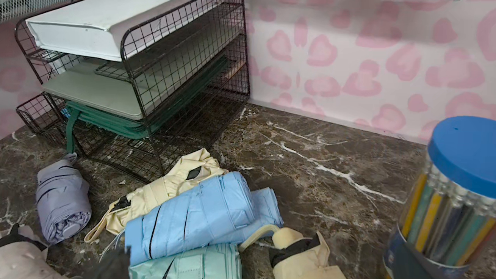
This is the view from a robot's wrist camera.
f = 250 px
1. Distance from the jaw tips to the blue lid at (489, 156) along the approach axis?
8.9 cm
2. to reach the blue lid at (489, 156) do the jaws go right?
Yes
